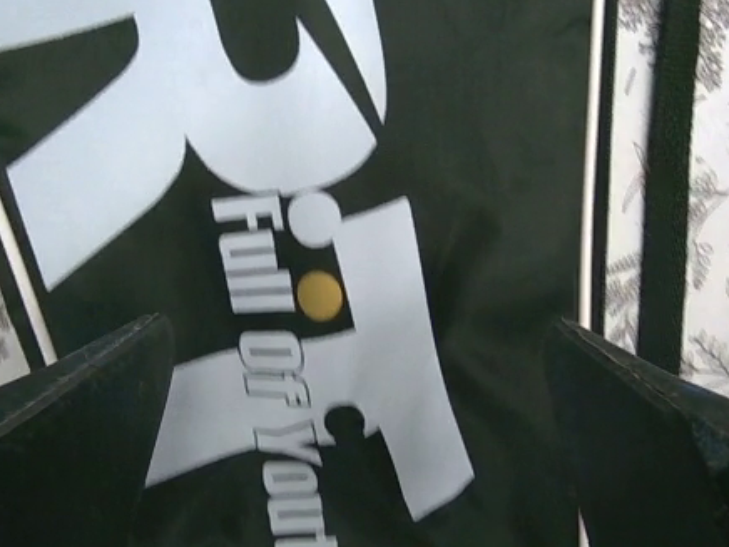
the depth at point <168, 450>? The camera sees point <168, 450> at a depth of 0.185 m.
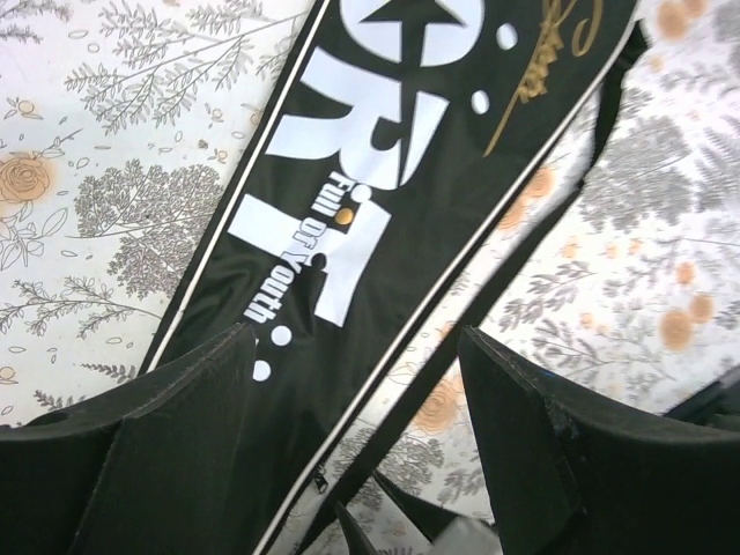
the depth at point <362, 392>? The camera sees point <362, 392> at a depth of 0.305 m.
